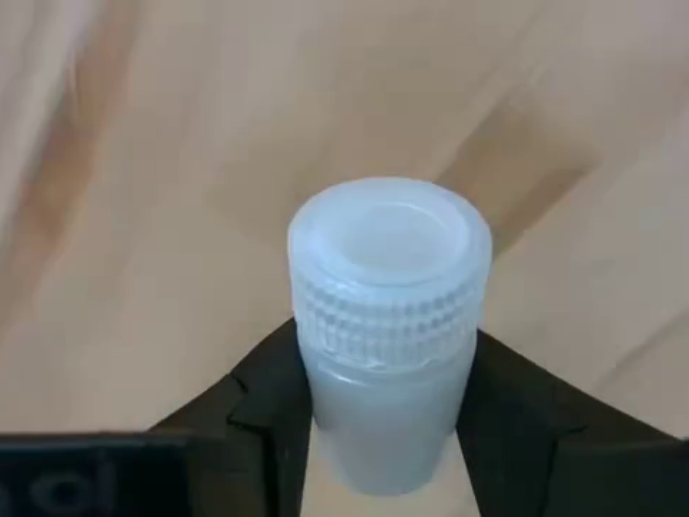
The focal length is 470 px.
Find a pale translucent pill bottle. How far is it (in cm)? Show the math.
Pixel: (389, 237)
Edge pixels: (299, 336), (475, 336)
Apparent size = 475 − 299 = 176 px
Actual size ≈ 3.0 cm
Distance from the camera = focal length × actual size ÷ apparent size = 470 × 3.0 ÷ 176 = 8.0 cm
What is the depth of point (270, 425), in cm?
6.3
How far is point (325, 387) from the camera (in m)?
0.082
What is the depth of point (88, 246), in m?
0.134
